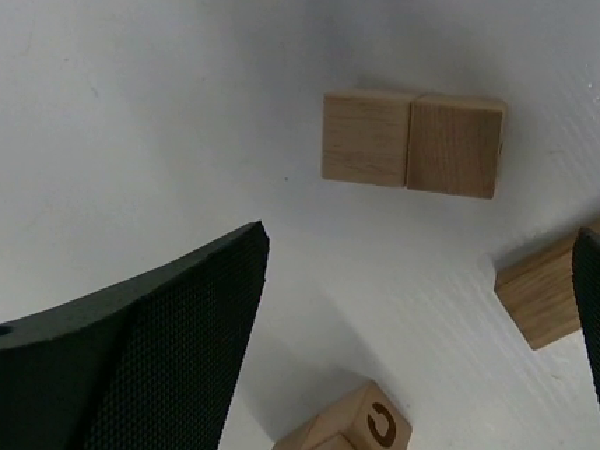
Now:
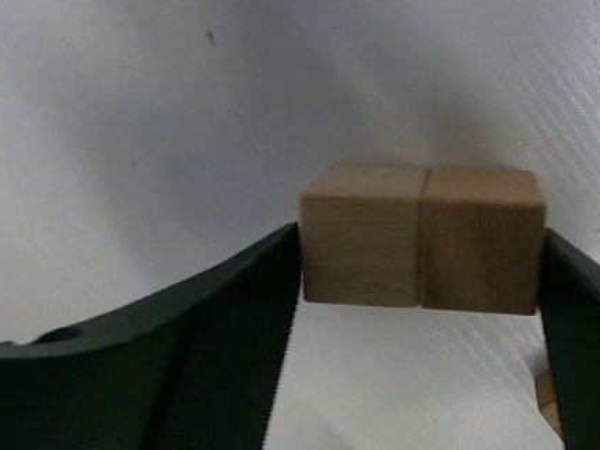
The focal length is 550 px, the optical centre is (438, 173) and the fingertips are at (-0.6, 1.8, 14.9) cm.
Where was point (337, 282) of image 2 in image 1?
[345, 164]
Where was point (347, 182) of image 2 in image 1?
[359, 92]
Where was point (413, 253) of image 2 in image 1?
[403, 144]
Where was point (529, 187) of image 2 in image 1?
[494, 106]
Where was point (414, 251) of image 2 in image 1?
[404, 142]
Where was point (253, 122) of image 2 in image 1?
[294, 50]
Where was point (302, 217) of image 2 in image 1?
[324, 111]
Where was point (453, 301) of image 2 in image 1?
[431, 183]
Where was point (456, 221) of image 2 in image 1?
[436, 121]
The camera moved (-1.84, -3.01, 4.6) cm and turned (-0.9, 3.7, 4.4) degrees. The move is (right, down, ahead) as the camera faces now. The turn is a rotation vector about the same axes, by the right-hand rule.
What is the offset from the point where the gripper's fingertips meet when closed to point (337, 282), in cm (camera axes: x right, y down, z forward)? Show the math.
In image 1: (345, 164)
Lens distortion: small
Without the rotation = (345, 164) rotated by (0.9, -3.7, -4.4) degrees = (307, 164)
Shift in y = 164 - 282 = -118 px
Pixels from centre = 164 - 173 = -9 px
Depth = (focal length · move down - pixels from centre · move ahead) / shift = (550 · (-3.01) - (-9) · 4.6) / (-118) = (-1655.5 - (-41.4)) / (-118) = -1614.1 / (-118) = 13.7 cm
Right of the camera = (x - centre x) · depth / focal length = (337 - 438) · 13.7 / 550 = -2.5 cm
Down from the camera = (y - centre y) · depth / focal length = (282 - 173) · 13.7 / 550 = 2.7 cm
From the fingertips = (right, down, depth) - fingertips = (-2.5, 2.7, 13.7) - (-0.6, 1.8, 14.9) = (-1.9, 0.9, -1.2) cm
Would the fingertips close on that exact spot? yes
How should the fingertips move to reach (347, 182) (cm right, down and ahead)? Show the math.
In image 1: (359, 92)
Lens distortion: small
Without the rotation = (359, 92) rotated by (0.9, -3.7, -4.4) degrees = (316, 90)
Shift in y = 90 - 182 = -92 px
Pixels from centre = 90 - 173 = -83 px
Depth = (focal length · move down - pixels from centre · move ahead) / shift = (550 · (-3.01) - (-83) · 4.6) / (-92) = (-1655.5 - (-381.8)) / (-92) = -1273.7 / (-92) = 13.8 cm
Right of the camera = (x - centre x) · depth / focal length = (347 - 438) · 13.8 / 550 = -2.3 cm
Down from the camera = (y - centre y) · depth / focal length = (182 - 173) · 13.8 / 550 = 0.2 cm
From the fingertips = (right, down, depth) - fingertips = (-2.3, 0.2, 13.8) - (-0.6, 1.8, 14.9) = (-1.7, -1.6, -1.1) cm
Would the fingertips close on that exact spot? maybe
